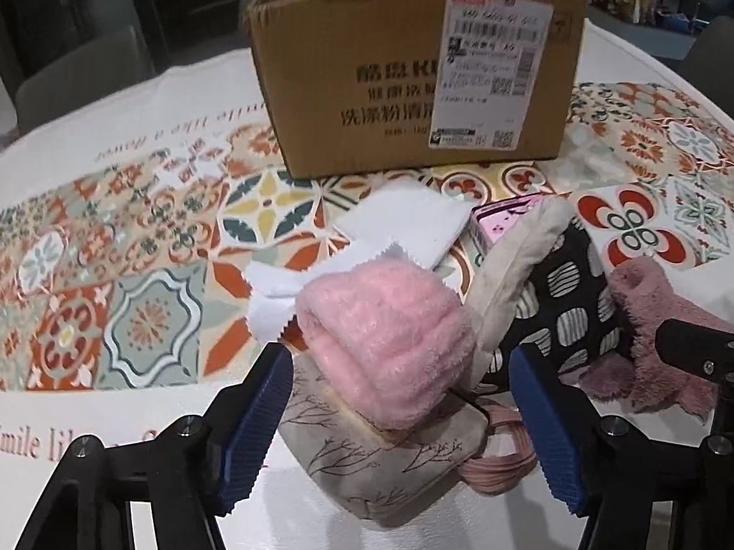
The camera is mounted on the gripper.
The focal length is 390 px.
> Planning a pinch grasp on the fluffy pink cloth at <385, 331>: how wide is it?
(A) 69 mm (B) 37 mm
(A)
> Do you think the small pink cartoon-printed box at <488, 221> or the fluffy pink cloth at <385, 331> is closer to the camera?
(A) the small pink cartoon-printed box (B) the fluffy pink cloth
(B)
> How much distance separates the camera from the white shipping label?
(A) 226 mm (B) 407 mm
(A)
